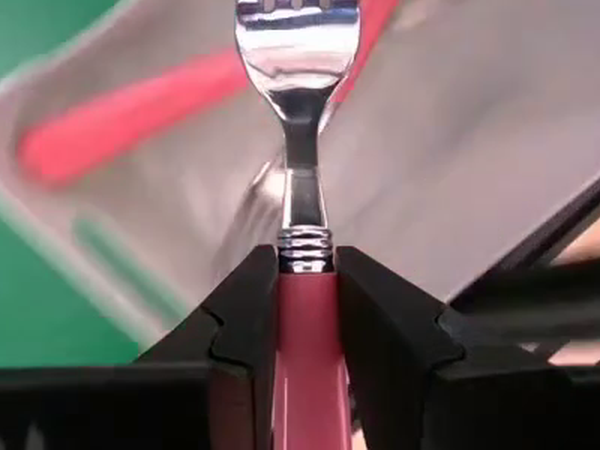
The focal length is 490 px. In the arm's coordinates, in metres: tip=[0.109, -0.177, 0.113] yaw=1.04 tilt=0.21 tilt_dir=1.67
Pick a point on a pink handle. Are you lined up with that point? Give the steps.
Pink handle: at (312, 414)
Going straight down, the gripper lands at: (307, 269)
Offset right in the image ≈ -0.006 m
Offset up in the image ≈ -0.015 m
Image right, in the arm's axes = (cos(yaw), sin(yaw)) = (cos(1.04), sin(1.04)) = (0.506, 0.862)
Image up, in the arm's axes = (-sin(yaw), cos(yaw)) = (-0.862, 0.506)
Move = offset right × image right + offset up × image up = -0.006 × (0.506, 0.862) + (-0.015) × (-0.862, 0.506) = (0.010, -0.013) m
Goal = tip + move = (0.109, -0.177) + (0.010, -0.013) = (0.119, -0.190) m
Distance to move = √(0.010² + (-0.013)²) = 0.016 m
Lined up (within 0.02 m)? 0.016 < 0.02, so yes
